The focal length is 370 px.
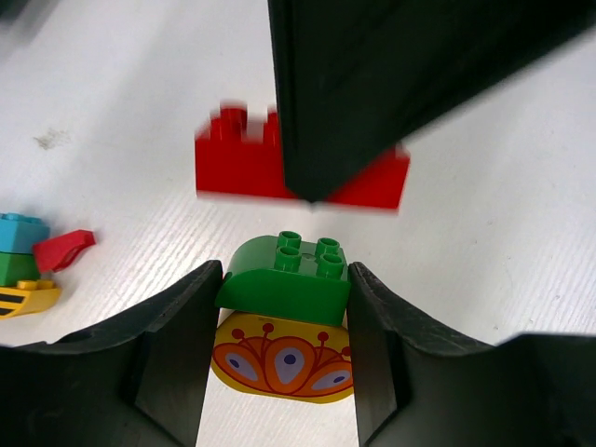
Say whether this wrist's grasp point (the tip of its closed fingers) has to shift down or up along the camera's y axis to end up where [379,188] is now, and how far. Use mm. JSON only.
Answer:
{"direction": "up", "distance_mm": 28}

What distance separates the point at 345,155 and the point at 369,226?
165 mm

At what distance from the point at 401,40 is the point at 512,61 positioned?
0.070ft

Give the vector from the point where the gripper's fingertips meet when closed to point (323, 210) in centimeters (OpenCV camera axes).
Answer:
(2.6, -2.9, 10.2)

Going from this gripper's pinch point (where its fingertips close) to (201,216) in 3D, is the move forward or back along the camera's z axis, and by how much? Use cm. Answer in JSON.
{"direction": "forward", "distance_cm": 9.9}

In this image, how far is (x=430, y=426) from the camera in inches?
2.40

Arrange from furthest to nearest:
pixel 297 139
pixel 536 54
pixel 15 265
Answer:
pixel 15 265
pixel 297 139
pixel 536 54

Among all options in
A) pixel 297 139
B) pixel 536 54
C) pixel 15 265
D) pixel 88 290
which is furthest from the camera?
pixel 88 290

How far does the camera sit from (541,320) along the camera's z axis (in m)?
0.246

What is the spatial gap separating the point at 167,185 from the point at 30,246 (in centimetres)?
9.2

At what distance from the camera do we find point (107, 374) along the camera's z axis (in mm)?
59

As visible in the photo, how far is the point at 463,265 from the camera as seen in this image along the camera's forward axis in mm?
249

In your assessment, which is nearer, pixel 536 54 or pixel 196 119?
pixel 536 54

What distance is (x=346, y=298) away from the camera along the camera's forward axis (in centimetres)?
12.8

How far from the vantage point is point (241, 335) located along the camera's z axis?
0.438ft

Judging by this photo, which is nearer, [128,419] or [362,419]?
[128,419]

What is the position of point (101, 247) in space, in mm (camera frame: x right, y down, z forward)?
(-131, 12, 245)

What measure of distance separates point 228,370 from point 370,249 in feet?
0.459

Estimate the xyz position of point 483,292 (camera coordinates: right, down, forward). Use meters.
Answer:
(0.130, 0.044, 0.247)

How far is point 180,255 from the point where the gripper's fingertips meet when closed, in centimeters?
12.0

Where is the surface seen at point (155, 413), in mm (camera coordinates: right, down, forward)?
(-31, 41, 79)

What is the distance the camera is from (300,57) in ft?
0.243

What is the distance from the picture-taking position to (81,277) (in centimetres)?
24.2

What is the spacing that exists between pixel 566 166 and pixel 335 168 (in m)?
0.249

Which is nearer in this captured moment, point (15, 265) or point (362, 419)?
point (362, 419)

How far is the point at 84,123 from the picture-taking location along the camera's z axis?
0.254 metres

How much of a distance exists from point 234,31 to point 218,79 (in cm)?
3.9
